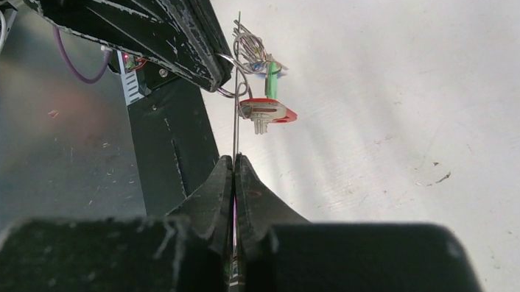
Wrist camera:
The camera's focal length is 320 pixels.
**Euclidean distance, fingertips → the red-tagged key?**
3.3 cm

